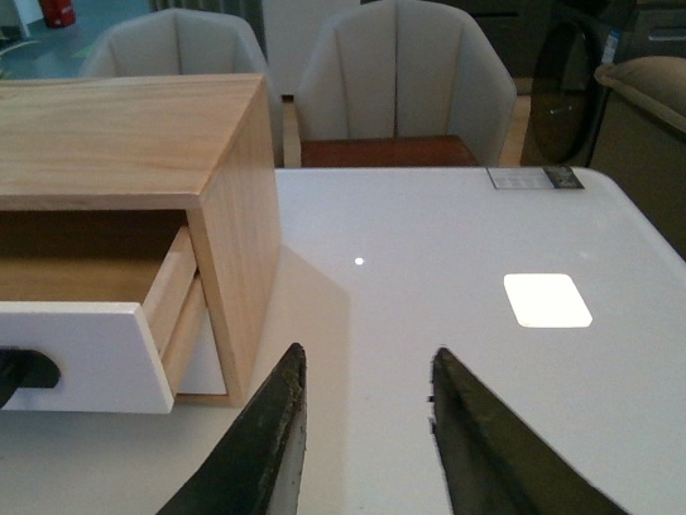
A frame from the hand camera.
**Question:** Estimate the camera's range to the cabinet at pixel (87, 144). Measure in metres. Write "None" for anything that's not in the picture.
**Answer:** ~0.378 m

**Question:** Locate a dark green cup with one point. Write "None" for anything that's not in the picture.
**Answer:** None

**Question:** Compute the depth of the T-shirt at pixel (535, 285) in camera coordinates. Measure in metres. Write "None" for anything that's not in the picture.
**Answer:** None

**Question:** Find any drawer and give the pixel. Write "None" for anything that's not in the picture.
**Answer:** (49, 351)

